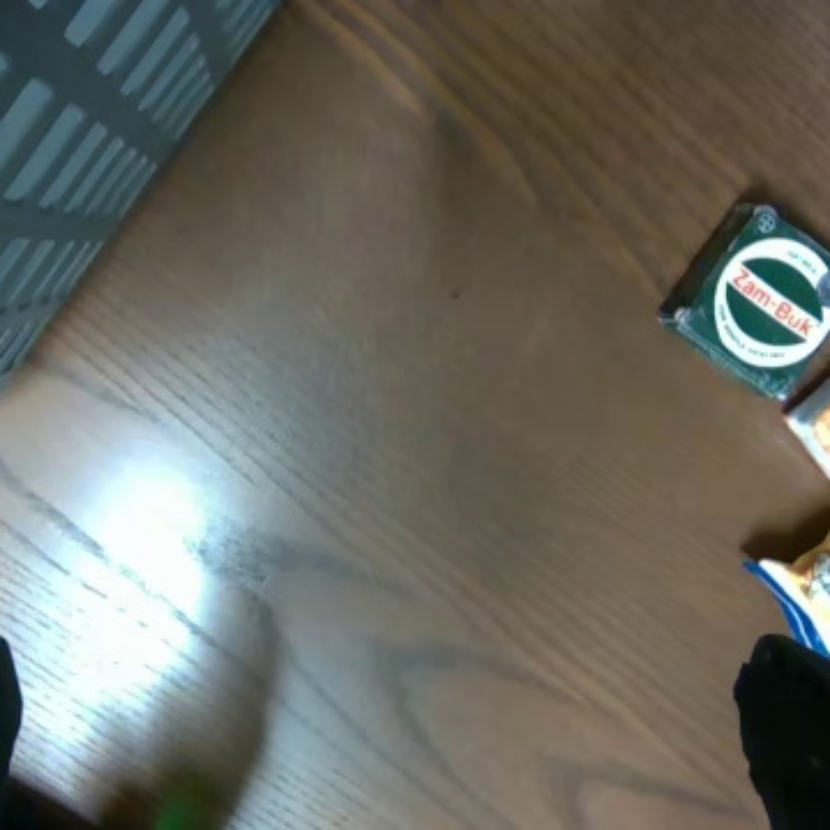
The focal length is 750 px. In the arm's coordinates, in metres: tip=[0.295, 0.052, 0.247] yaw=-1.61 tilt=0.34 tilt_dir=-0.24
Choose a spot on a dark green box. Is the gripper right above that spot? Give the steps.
Dark green box: at (759, 303)
Spot straight below the gripper: (332, 421)
Gap right in the picture ≈ 0.187 m
Gap up in the picture ≈ 0.055 m
Picture right, in the arm's axes = (cos(yaw), sin(yaw)) = (cos(-1.61), sin(-1.61)) = (-0.039, -0.999)
Picture up, in the arm's axes = (-sin(yaw), cos(yaw)) = (0.999, -0.039)
Move = gap right × picture right + gap up × picture up = 0.187 × (-0.039, -0.999) + 0.055 × (0.999, -0.039) = (0.048, -0.189) m
Target = tip + move = (0.295, 0.052) + (0.048, -0.189) = (0.343, -0.137) m
Distance to move = √(0.048² + (-0.189)²) = 0.195 m
Lined up (within 0.02 m)? 0.195 ≥ 0.02, so no
